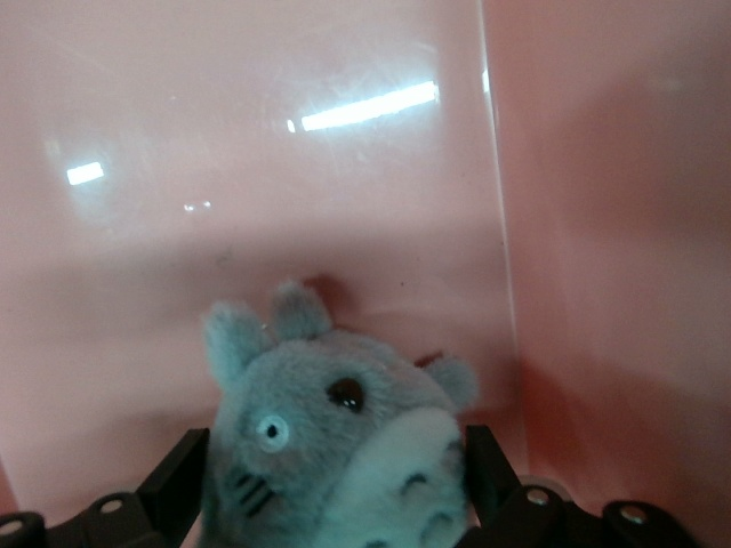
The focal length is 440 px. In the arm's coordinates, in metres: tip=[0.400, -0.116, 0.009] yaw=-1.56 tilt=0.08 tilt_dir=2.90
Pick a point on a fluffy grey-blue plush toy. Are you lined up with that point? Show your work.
Fluffy grey-blue plush toy: pixel (336, 445)
Where the gripper would land: (341, 418)
Offset right in the picture ≈ 0.003 m
Offset up in the picture ≈ 0.025 m, after correcting for the viewing angle (in raw pixels, the point is below the landing spot)
Picture right, in the arm's axes = (cos(yaw), sin(yaw)) = (cos(-1.56), sin(-1.56)) = (0.011, -1.000)
Picture up, in the arm's axes = (-sin(yaw), cos(yaw)) = (1.000, 0.011)
Move = offset right × picture right + offset up × picture up = 0.003 × (0.011, -1.000) + 0.025 × (1.000, 0.011) = (0.025, -0.003) m
Goal = tip + move = (0.400, -0.116) + (0.025, -0.003) = (0.425, -0.119) m
Distance to move = √(0.025² + (-0.003)²) = 0.025 m
Lined up (within 0.02 m)? 0.025 ≥ 0.02, so no
